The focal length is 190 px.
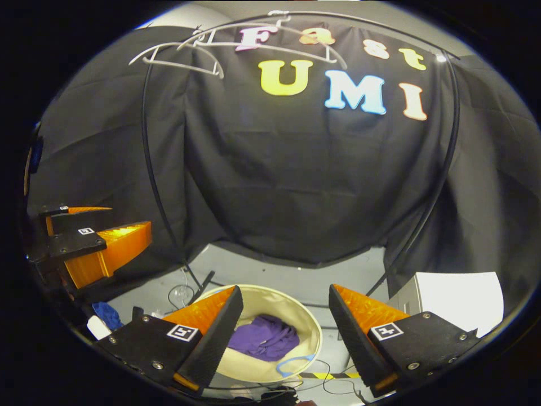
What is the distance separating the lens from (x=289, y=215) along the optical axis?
3.758 feet

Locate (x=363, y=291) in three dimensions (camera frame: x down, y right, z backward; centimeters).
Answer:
(71.1, 64.4, -101.5)

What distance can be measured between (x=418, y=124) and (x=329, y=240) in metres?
1.08

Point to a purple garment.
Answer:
[266,337]

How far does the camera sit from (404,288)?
0.43 m

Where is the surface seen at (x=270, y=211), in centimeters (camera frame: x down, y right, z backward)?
(6.0, -0.2, -116.4)

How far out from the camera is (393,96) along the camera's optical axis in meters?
0.70

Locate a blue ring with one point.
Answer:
[293, 366]

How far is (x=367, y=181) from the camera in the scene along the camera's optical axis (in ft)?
3.13

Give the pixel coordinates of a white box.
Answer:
(453, 299)

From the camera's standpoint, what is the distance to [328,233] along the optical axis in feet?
3.83

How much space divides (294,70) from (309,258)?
148.7 cm

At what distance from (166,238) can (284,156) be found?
939 millimetres

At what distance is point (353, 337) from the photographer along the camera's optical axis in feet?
0.24

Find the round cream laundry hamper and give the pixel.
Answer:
(310, 326)

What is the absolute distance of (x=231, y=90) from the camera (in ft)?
2.98

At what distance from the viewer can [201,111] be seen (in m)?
0.99

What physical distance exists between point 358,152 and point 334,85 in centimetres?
48.0

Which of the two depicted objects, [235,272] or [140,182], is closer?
[140,182]

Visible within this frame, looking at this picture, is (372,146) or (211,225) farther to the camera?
(211,225)

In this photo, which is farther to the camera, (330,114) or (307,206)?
(307,206)
